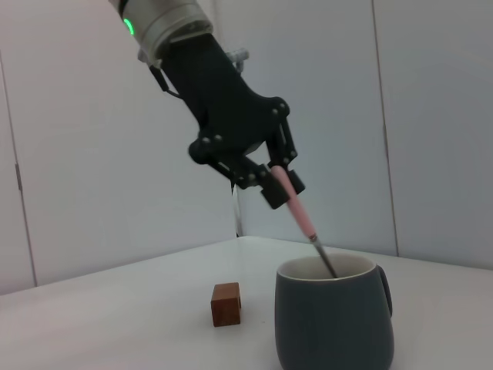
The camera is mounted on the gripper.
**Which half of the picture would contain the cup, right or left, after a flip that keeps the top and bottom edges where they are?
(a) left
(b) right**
(a) left

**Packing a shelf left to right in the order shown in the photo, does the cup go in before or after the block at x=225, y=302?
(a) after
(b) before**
(a) after

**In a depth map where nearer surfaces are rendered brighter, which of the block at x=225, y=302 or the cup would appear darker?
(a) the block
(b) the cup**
(a) the block

